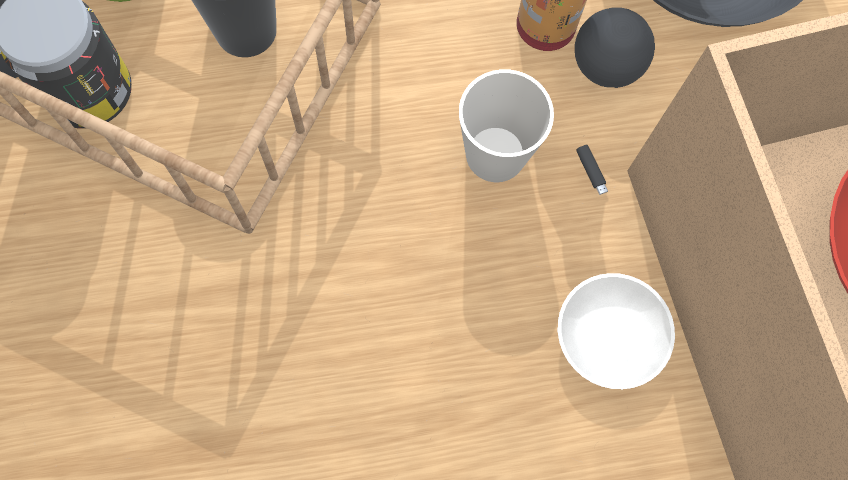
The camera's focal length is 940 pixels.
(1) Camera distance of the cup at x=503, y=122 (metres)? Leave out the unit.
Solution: 0.792
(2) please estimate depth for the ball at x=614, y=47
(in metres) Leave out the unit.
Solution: 0.760
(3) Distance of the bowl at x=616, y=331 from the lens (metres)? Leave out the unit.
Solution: 0.752
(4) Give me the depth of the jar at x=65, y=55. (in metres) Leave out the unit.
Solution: 0.690
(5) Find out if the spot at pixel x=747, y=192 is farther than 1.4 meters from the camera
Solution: No
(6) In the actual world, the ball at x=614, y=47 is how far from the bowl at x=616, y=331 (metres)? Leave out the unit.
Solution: 0.230
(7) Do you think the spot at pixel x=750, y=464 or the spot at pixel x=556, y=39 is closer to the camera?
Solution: spot at pixel x=750, y=464
